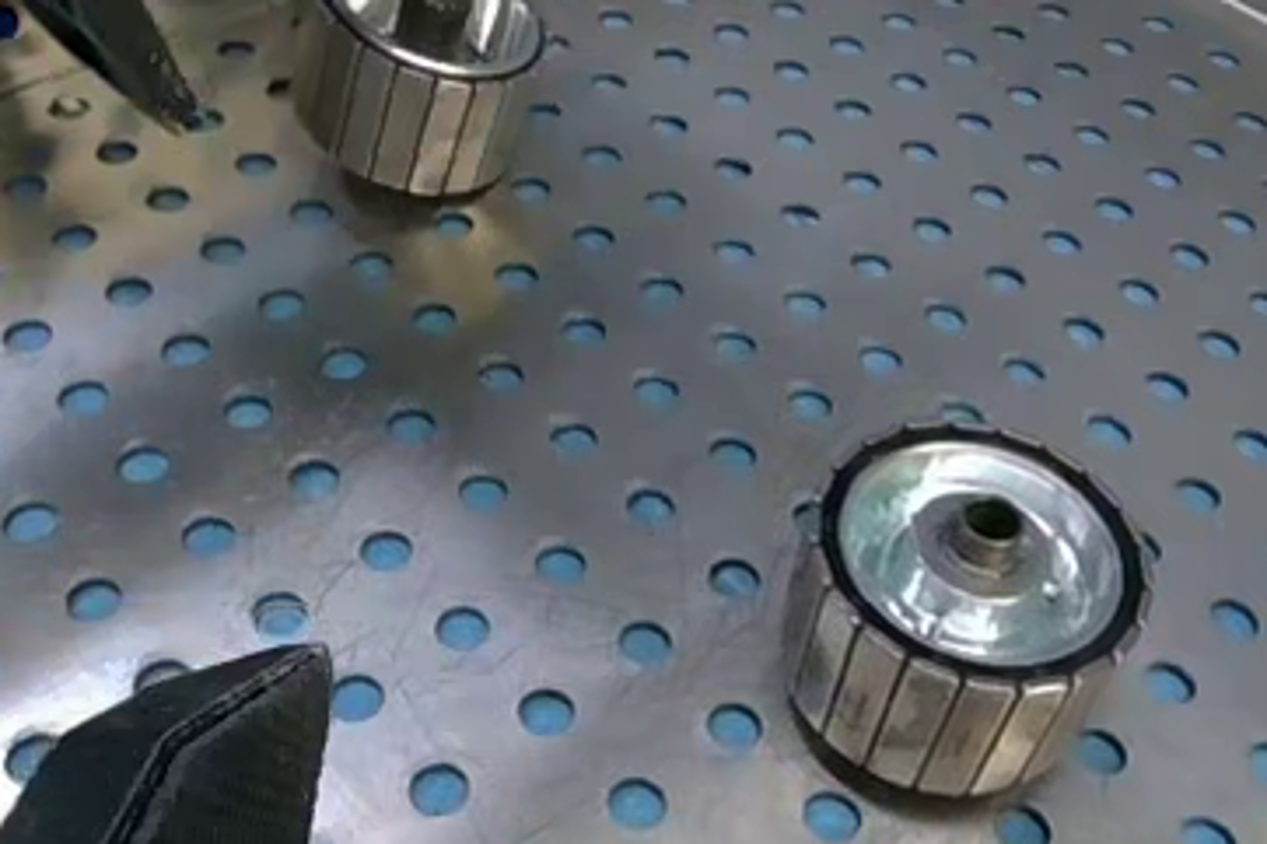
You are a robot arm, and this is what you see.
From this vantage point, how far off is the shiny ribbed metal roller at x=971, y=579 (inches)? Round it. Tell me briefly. Looks like 6 inches.
